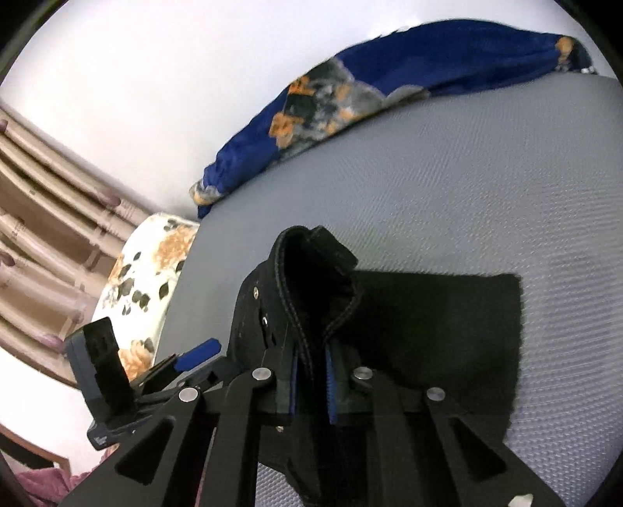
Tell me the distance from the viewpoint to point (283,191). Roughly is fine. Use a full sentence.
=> Point (283,191) lies at roughly 408 mm from the camera.
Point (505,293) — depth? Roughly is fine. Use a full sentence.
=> Relative to the camera, point (505,293) sits at a depth of 125 mm.
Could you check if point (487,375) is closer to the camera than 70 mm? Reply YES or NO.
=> NO.
